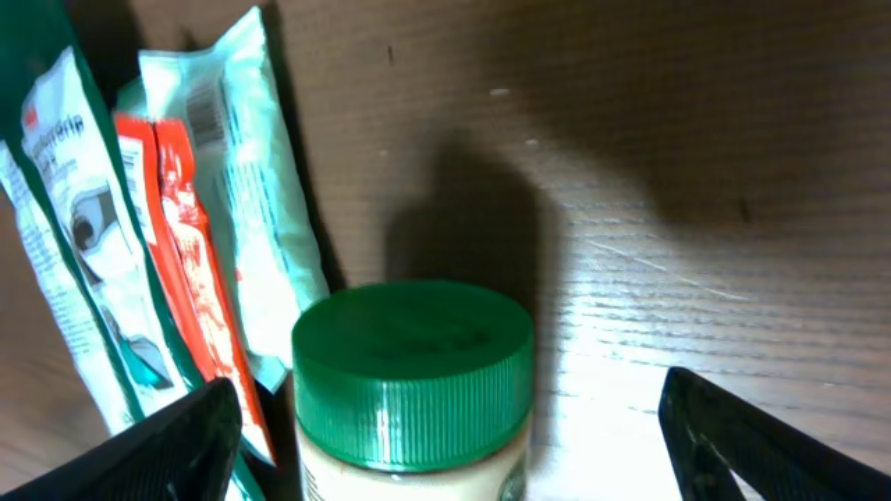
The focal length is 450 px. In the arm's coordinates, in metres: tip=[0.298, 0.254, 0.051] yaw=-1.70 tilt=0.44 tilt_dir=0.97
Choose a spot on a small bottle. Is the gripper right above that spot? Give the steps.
Small bottle: at (415, 352)
Going straight down, the gripper lands at: (441, 412)
Error right in the image: about -0.009 m
Error up in the image: about 0.009 m
Image right, in the arm's axes = (cos(yaw), sin(yaw)) = (cos(-1.70), sin(-1.70)) = (-0.129, -0.992)
Image up, in the arm's axes = (-sin(yaw), cos(yaw)) = (0.992, -0.129)
Move = error right * image right + error up * image up = -0.009 * (-0.129, -0.992) + 0.009 * (0.992, -0.129) = (0.010, 0.008) m
Target = tip + move = (0.298, 0.254) + (0.010, 0.008) = (0.308, 0.262) m
Distance to move = sqrt(0.010^2 + 0.008^2) = 0.013 m
Lined up (within 0.02 m)? 0.013 < 0.02, so yes
